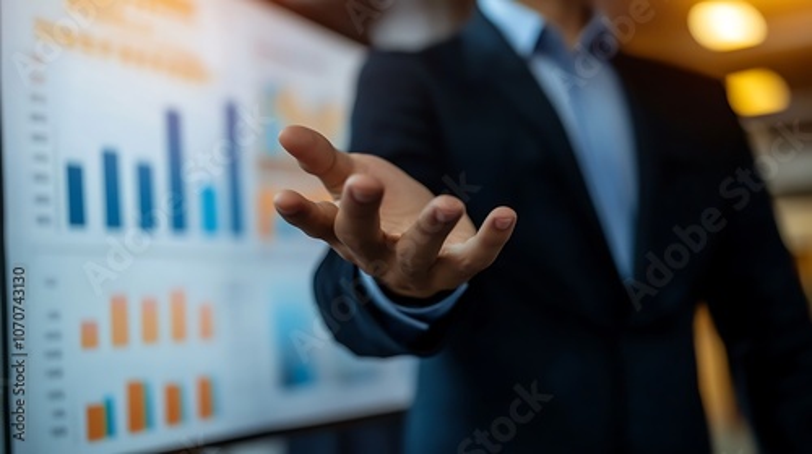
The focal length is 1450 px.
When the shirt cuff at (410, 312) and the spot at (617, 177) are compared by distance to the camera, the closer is the shirt cuff at (410, 312).
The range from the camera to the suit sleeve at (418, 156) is 1.32 metres.
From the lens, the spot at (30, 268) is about 1.32 metres away.
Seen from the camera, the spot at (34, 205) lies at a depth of 1.34 metres.
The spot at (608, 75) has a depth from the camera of 1.47 metres.
